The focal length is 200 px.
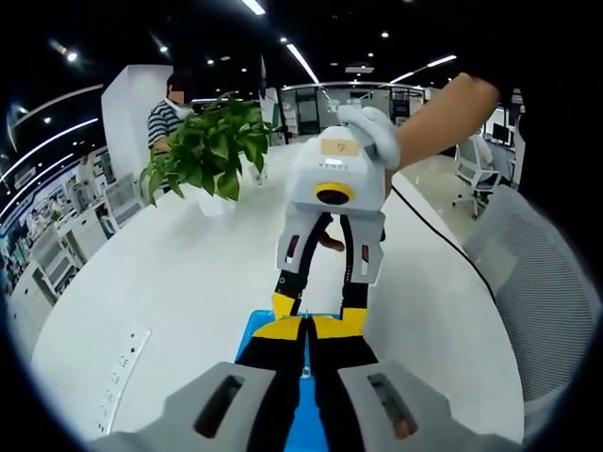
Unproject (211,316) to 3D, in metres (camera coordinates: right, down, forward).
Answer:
(-0.148, 0.141, 0.265)

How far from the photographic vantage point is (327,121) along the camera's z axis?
558.3 centimetres

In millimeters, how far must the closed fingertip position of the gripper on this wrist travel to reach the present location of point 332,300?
175

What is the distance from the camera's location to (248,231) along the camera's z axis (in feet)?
1.533

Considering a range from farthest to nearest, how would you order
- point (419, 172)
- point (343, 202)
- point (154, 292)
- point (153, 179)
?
point (419, 172) > point (153, 179) > point (154, 292) > point (343, 202)

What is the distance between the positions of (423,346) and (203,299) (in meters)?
0.344

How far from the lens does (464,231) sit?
162.0 cm

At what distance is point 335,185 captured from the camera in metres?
0.123

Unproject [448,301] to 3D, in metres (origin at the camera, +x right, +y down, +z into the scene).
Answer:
(0.218, 0.115, 0.234)

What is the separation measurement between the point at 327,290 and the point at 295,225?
15.6cm

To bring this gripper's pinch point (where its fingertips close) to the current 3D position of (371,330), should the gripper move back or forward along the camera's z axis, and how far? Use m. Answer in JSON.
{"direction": "forward", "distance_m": 0.111}

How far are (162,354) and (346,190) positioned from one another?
332mm

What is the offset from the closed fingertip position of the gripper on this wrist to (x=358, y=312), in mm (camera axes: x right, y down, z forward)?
(41, 14, 40)

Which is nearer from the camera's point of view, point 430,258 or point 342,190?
point 342,190

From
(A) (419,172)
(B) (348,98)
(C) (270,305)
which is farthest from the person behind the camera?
(B) (348,98)

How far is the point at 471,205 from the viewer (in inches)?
79.65

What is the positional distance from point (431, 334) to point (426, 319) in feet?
0.086

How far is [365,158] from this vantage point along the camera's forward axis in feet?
0.387

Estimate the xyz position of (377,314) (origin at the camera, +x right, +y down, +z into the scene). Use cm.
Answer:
(9.9, 12.1, 24.7)

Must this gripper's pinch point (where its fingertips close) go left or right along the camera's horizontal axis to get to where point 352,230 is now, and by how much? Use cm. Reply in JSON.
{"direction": "right", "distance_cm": 3.7}

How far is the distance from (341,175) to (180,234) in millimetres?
537

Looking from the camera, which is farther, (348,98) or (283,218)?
(348,98)

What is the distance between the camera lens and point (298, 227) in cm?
18.4

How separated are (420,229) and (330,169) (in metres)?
0.373

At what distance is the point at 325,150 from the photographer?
122mm

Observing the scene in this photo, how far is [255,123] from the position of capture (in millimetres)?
473
